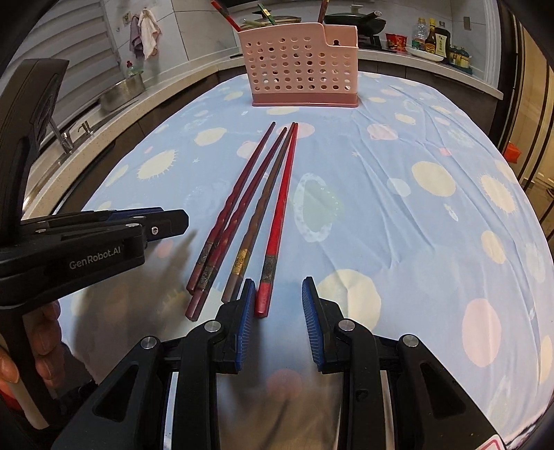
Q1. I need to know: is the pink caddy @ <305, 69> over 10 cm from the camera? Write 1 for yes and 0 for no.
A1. 1

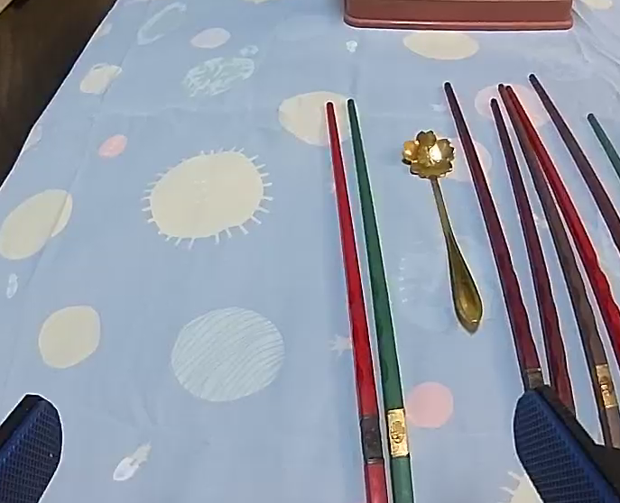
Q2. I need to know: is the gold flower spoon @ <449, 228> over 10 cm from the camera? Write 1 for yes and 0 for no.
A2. 1

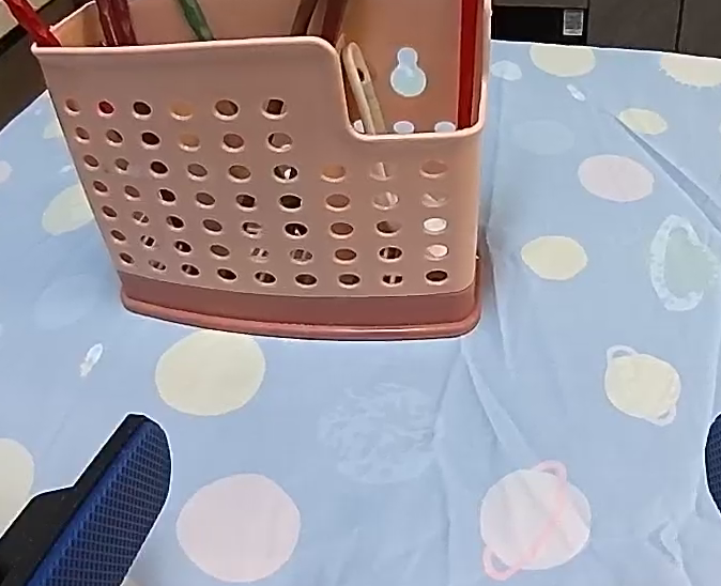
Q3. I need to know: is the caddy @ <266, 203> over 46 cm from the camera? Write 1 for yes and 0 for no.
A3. 0

